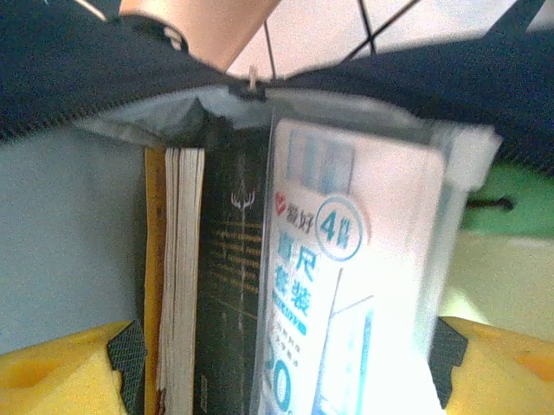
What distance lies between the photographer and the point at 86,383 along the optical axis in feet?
0.223

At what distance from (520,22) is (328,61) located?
0.410ft

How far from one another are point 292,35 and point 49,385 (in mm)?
294

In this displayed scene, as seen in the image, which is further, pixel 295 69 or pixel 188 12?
pixel 188 12

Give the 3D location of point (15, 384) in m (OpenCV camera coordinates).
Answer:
(-0.052, 0.035, 0.068)

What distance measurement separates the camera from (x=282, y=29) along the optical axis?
29.9cm

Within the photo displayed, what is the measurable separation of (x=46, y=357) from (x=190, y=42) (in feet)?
1.205

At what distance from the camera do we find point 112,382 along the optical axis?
0.077 m

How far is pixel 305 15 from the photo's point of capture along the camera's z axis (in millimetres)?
274

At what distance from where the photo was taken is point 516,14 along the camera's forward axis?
0.501ft

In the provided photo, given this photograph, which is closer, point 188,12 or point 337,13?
point 337,13

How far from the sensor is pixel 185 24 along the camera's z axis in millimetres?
342

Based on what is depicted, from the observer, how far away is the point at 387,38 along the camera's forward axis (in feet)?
0.691

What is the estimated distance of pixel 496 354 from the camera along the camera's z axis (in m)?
0.067

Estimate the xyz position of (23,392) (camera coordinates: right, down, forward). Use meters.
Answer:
(-0.044, 0.031, 0.058)
